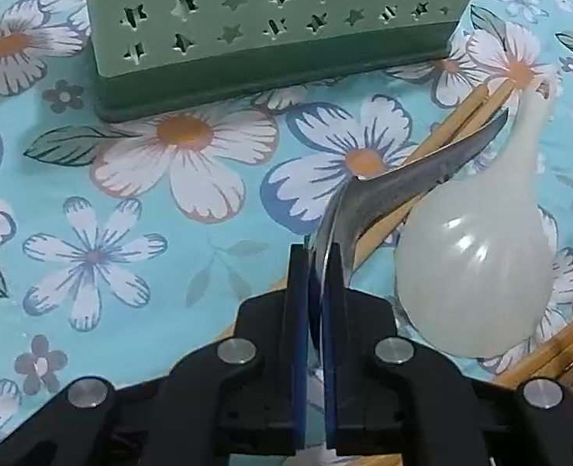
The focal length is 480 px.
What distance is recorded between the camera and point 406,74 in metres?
0.213

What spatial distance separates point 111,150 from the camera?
0.550ft

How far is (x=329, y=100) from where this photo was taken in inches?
7.68

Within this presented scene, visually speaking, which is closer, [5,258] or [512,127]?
[5,258]

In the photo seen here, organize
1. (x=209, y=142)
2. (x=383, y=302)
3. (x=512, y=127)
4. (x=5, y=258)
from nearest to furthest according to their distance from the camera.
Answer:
(x=383, y=302)
(x=5, y=258)
(x=209, y=142)
(x=512, y=127)

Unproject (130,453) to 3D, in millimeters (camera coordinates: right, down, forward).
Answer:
(-26, 38, 72)

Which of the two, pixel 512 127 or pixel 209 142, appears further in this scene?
pixel 512 127

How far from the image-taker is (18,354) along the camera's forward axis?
0.130 m

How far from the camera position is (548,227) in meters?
0.184

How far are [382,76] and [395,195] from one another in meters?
0.071

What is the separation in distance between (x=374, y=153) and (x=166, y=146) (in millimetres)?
81

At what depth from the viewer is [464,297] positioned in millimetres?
160

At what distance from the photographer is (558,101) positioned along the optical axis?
0.742 feet

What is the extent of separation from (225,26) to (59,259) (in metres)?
0.103

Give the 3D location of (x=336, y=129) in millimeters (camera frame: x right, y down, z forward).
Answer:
(20, -41, 188)

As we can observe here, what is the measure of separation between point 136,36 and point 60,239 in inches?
2.98

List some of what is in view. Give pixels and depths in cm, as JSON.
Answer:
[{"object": "white ceramic spoon", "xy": [475, 269], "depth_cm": 16.4}, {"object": "metal spoon", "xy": [412, 177], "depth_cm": 17.2}]

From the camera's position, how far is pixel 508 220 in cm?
17.7
